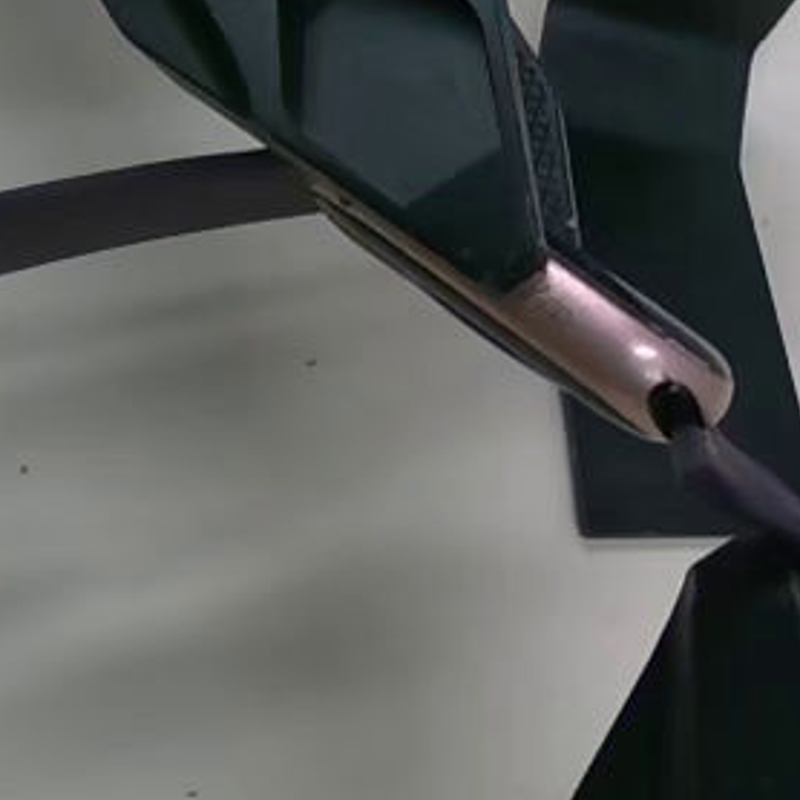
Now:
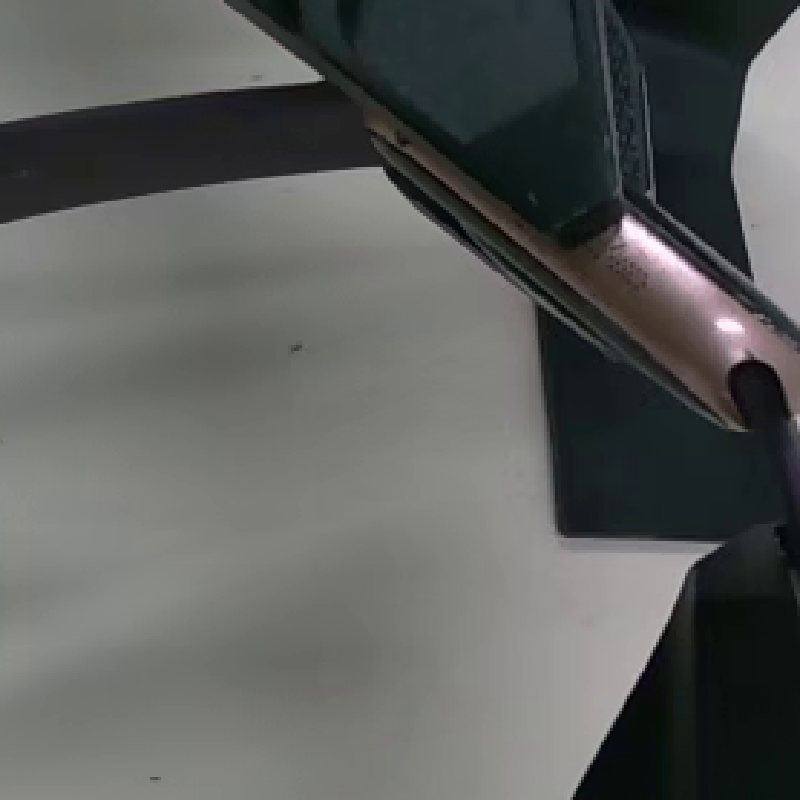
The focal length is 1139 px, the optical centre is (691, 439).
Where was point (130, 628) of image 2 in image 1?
[160, 648]
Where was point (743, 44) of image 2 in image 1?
[745, 37]
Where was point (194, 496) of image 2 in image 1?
[216, 514]
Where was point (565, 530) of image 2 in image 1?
[586, 532]
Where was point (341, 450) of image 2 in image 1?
[359, 462]
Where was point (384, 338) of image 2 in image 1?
[398, 349]
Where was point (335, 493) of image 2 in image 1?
[355, 505]
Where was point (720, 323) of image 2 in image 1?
moved
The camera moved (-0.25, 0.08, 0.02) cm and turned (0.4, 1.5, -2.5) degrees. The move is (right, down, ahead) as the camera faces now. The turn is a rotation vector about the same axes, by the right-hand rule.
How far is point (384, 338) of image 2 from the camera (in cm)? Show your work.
Same point in image 1: (398, 349)
Lens distortion: small
Without the rotation = (398, 349) rotated by (-0.4, -1.5, 2.5) degrees = (370, 343)
Parallax in x = 370 − 384 = -14 px
Pixels from centre = 370 − 691 = -321 px
Depth = (focal length × move right − pixels from centre × move ahead) / parallax = (1139 × (-0.25) − (-321) × 0.02) / (-14) = (-284.75 − (-6.42)) / (-14) = -278.33 / (-14) = 19.9 cm
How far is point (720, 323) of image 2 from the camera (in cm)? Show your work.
Same point in image 1: it moved, so can't triangulate
Estimated depth ≈ 7.8 cm
